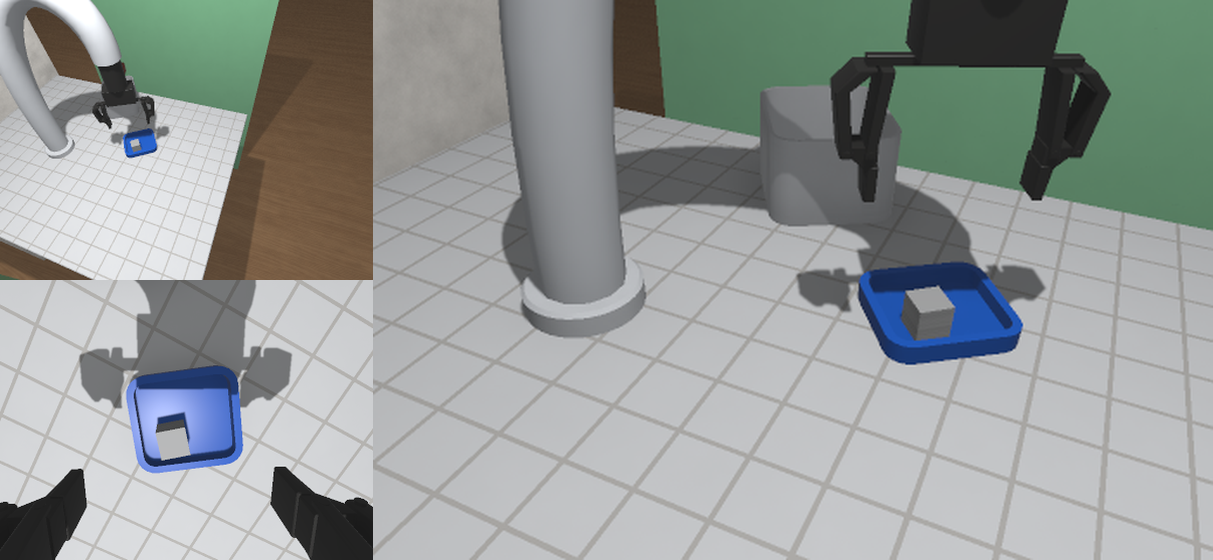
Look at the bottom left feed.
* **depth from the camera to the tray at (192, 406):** 23.5 centimetres
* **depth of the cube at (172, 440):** 21.5 centimetres
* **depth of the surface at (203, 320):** 21.7 centimetres
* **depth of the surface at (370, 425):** 25.7 centimetres
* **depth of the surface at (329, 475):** 26.9 centimetres
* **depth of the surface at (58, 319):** 20.7 centimetres
